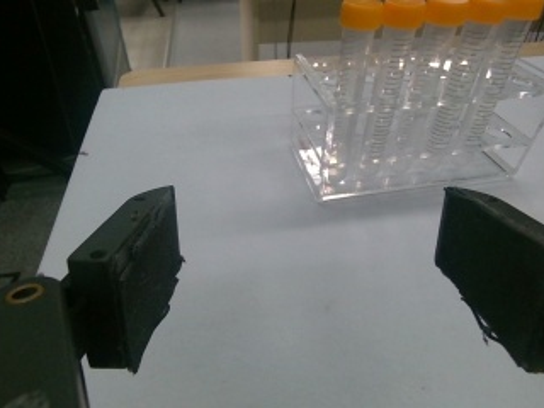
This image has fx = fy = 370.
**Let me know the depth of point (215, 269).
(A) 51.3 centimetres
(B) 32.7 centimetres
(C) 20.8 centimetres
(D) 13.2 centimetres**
(C)

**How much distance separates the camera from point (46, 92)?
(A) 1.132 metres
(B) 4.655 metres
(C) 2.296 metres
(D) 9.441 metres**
(A)

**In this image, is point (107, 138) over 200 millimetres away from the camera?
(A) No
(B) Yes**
(B)

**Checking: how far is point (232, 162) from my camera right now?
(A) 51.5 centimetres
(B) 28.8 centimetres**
(B)

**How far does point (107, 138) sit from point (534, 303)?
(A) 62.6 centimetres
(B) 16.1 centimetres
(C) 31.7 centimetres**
(C)

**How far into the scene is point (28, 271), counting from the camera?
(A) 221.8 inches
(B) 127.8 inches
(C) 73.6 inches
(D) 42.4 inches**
(D)

